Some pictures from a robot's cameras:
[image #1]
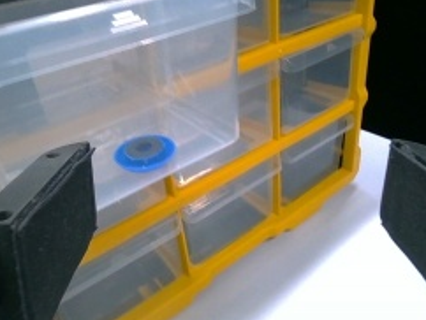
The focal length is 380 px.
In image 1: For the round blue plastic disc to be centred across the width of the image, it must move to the right.
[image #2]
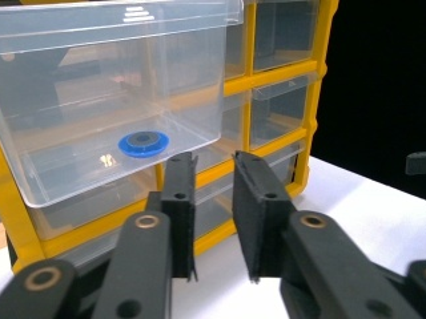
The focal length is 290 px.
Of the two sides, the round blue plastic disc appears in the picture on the left.
